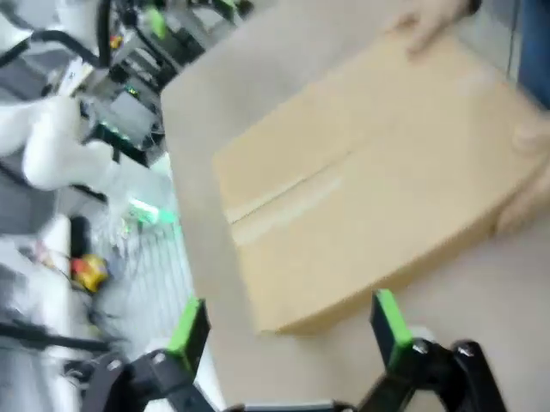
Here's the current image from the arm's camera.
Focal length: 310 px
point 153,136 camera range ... 89 in
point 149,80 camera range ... 77 in
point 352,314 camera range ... 13 in
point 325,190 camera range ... 12 in
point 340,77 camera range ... 14 in
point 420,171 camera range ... 10 in
